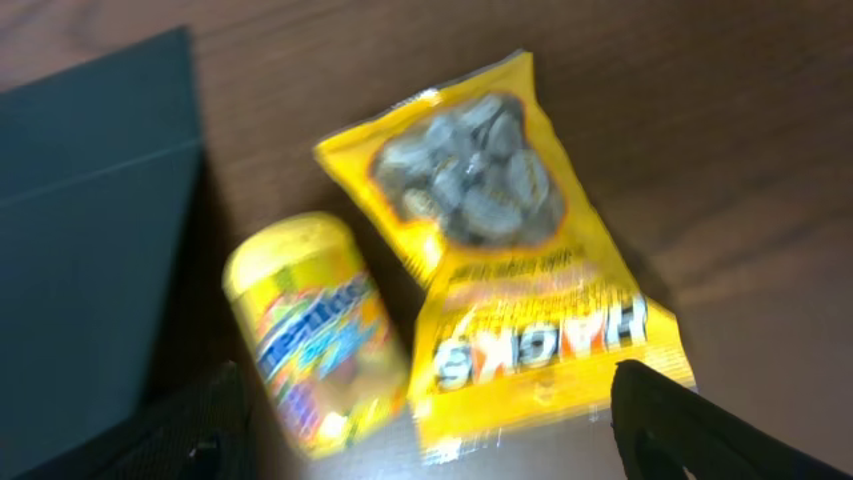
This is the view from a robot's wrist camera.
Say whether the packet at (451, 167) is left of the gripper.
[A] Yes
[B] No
B

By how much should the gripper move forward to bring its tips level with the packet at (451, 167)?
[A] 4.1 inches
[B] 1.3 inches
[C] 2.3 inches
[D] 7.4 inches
A

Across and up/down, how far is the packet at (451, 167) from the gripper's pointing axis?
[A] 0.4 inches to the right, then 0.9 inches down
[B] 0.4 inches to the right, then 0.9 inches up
B

